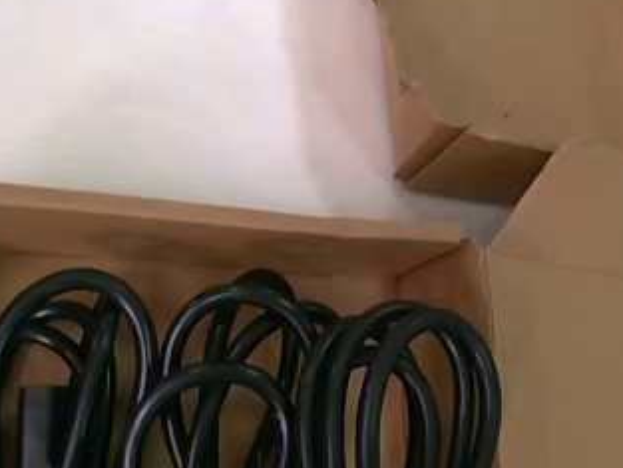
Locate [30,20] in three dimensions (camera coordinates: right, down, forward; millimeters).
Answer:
(-107, -81, 300)

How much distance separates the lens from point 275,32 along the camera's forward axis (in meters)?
0.342

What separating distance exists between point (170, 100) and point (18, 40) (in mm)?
60

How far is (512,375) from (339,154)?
0.393ft

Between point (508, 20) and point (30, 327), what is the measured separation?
0.278m

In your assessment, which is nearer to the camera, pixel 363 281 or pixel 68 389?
pixel 68 389

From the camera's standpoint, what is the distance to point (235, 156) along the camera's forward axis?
0.314 metres

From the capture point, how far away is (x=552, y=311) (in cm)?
28.7

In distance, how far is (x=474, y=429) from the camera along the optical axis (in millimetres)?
237

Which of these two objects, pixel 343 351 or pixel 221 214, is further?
pixel 221 214

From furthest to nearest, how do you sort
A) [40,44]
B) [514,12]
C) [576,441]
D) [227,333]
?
[514,12]
[40,44]
[576,441]
[227,333]

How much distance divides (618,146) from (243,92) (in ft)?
0.655

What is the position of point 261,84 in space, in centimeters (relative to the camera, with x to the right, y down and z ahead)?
(-2.1, -6.3, 33.0)

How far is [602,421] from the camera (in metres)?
0.285

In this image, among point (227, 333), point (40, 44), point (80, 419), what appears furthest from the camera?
point (40, 44)

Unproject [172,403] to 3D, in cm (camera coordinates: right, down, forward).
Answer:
(-4.1, 5.0, 23.3)

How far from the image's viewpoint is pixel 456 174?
323 mm

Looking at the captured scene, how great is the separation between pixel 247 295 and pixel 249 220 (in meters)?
0.026

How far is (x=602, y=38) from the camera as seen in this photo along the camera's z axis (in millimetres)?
419

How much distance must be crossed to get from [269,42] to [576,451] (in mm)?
206

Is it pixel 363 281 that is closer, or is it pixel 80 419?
pixel 80 419

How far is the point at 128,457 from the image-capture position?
226mm

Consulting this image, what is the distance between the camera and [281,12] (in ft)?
1.137
